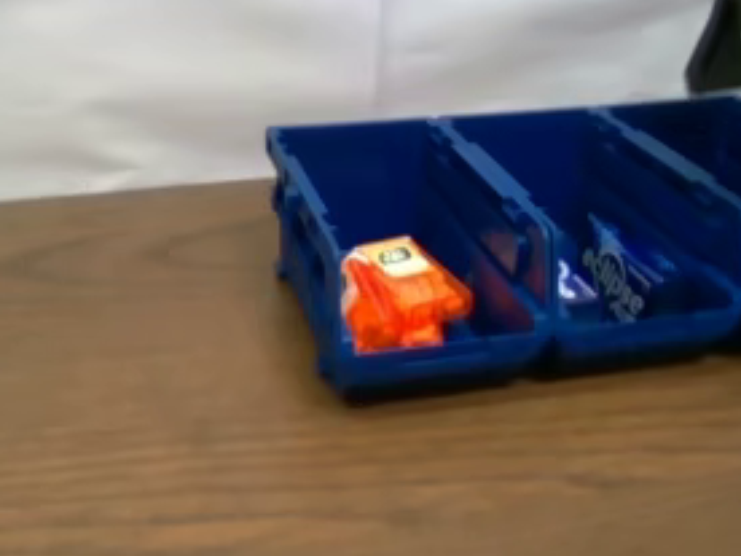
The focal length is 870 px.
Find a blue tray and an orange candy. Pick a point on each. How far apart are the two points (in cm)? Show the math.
Blue tray: at (468, 170), depth: about 43.7 cm
Orange candy: at (401, 299), depth: about 40.8 cm
Offset across the image: about 7.5 cm
Depth offset = 43.7 - 40.8 = 2.9 cm
Total distance = sqrt(offset across the image^2 + depth offset^2) = sqrt(7.5^2 + 2.9^2) = 8.0 cm
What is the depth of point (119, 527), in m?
0.340
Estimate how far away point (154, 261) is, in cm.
52.2
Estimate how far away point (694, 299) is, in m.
0.431
